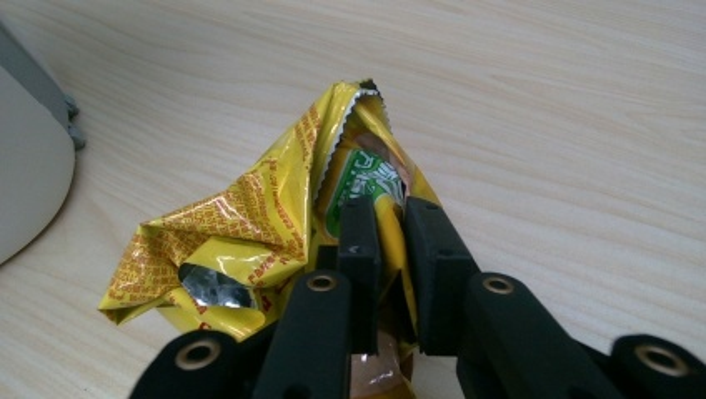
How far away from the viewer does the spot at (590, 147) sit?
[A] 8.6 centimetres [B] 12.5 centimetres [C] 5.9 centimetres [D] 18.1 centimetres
[D] 18.1 centimetres
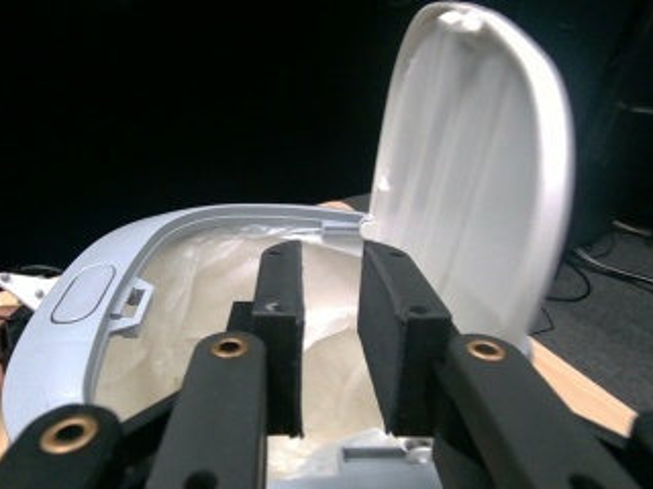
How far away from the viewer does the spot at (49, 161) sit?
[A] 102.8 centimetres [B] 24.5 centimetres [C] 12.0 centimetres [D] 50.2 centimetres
[A] 102.8 centimetres
